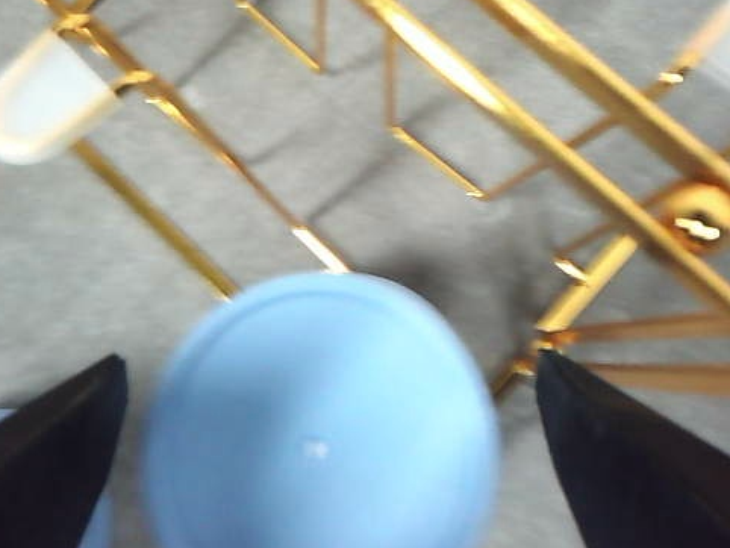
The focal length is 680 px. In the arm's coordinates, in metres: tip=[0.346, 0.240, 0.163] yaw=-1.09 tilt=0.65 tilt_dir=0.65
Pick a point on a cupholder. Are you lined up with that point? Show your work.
Cupholder: at (470, 77)
Where the gripper would land, going straight down: (340, 376)
Gap right in the image ≈ 0.022 m
Gap up in the image ≈ 0.038 m
Image right, in the arm's axes = (cos(yaw), sin(yaw)) = (cos(-1.09), sin(-1.09)) = (0.462, -0.887)
Image up, in the arm's axes = (-sin(yaw), cos(yaw)) = (0.887, 0.462)
Move = gap right × image right + gap up × image up = 0.022 × (0.462, -0.887) + 0.038 × (0.887, 0.462) = (0.044, -0.002) m
Goal = tip + move = (0.346, 0.240) + (0.044, -0.002) = (0.390, 0.238) m
Distance to move = √(0.044² + (-0.002)²) = 0.044 m
Lined up (within 0.02 m)? 0.044 ≥ 0.02, so no
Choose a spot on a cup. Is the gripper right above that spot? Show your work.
Cup: at (321, 441)
Where the gripper would land, going straight down: (340, 376)
Gap right in the image ≈ -0.004 m
Gap up in the image ≈ -0.012 m
Image right, in the arm's axes = (cos(yaw), sin(yaw)) = (cos(-1.09), sin(-1.09)) = (0.462, -0.887)
Image up, in the arm's axes = (-sin(yaw), cos(yaw)) = (0.887, 0.462)
Move = gap right × image right + gap up × image up = -0.004 × (0.462, -0.887) + (-0.012) × (0.887, 0.462) = (-0.012, -0.002) m
Goal = tip + move = (0.346, 0.240) + (-0.012, -0.002) = (0.334, 0.238) m
Distance to move = √((-0.012)² + (-0.002)²) = 0.012 m
Lined up (within 0.02 m)? 0.012 < 0.02, so yes
